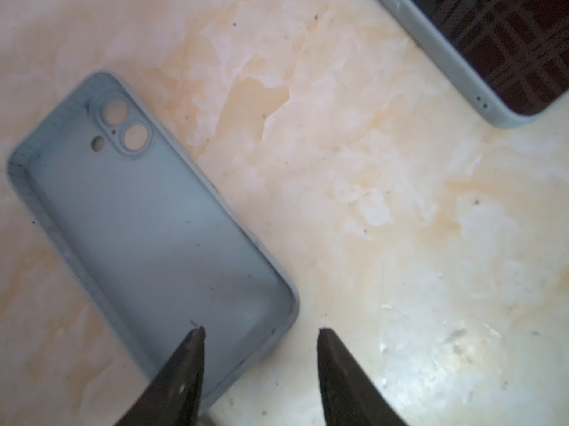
the pale blue phone case at [151, 221] width (real)	7.9 centimeters
physical length of the pale blue phone case at [151, 221]	15.5 centimeters
